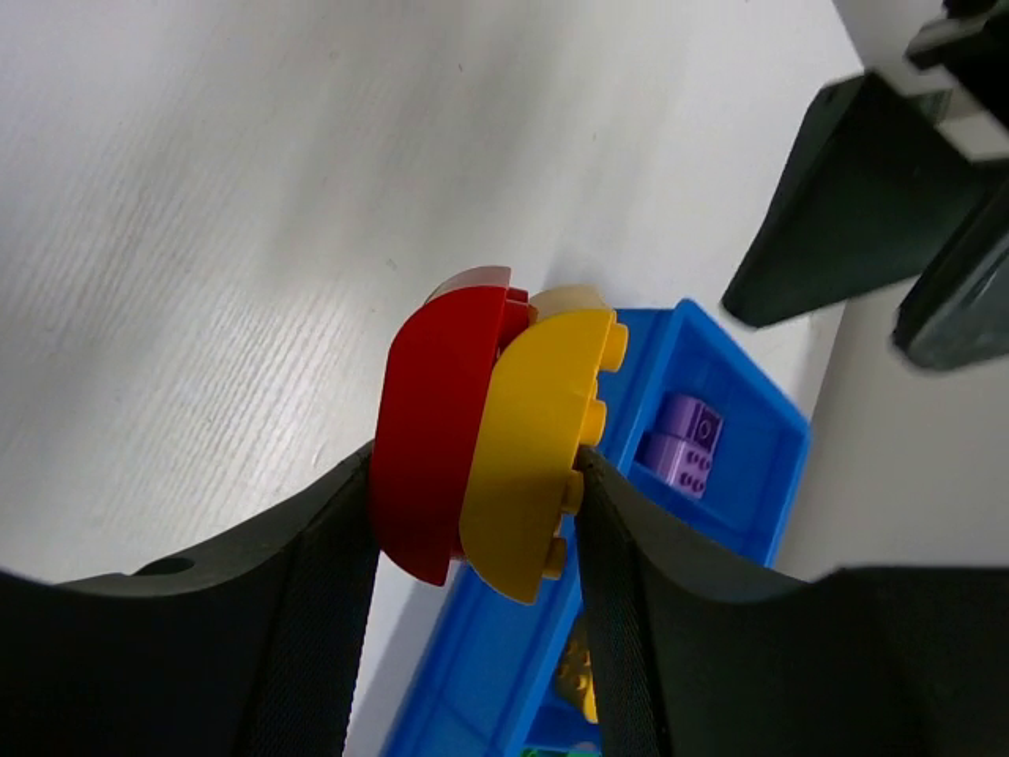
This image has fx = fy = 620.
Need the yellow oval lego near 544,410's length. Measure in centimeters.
5.7 centimeters.
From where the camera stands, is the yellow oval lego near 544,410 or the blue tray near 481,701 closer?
The yellow oval lego.
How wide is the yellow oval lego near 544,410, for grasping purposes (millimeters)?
19 millimeters.
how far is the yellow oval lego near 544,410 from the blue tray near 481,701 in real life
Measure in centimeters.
25.3 centimeters.
